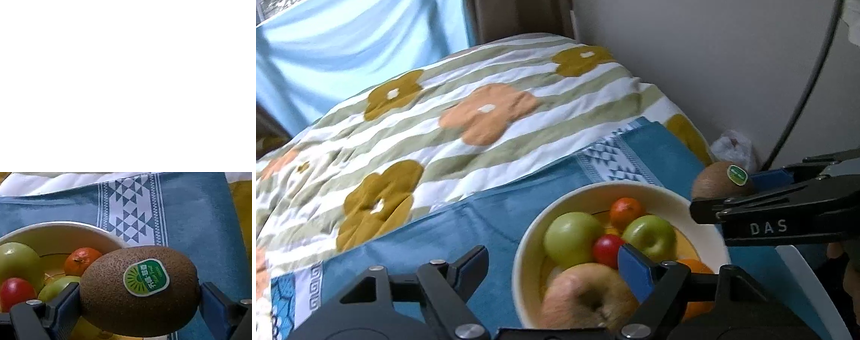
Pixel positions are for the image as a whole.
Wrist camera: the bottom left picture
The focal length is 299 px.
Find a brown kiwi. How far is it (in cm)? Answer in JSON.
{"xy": [139, 292], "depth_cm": 12.2}
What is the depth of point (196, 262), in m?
0.262
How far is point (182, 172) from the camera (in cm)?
33.4
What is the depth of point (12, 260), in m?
0.229
